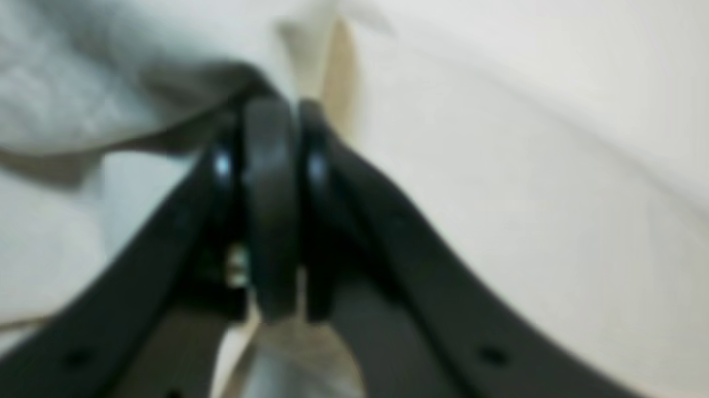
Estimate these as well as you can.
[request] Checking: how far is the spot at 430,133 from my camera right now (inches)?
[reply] 8.0 in
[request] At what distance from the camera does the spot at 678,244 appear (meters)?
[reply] 0.232 m
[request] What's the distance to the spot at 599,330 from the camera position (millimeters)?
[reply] 230 mm
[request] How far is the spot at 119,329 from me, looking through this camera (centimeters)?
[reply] 6.1 cm
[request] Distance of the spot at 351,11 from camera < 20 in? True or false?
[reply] True
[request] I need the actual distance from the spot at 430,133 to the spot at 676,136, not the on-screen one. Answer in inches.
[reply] 4.0 in
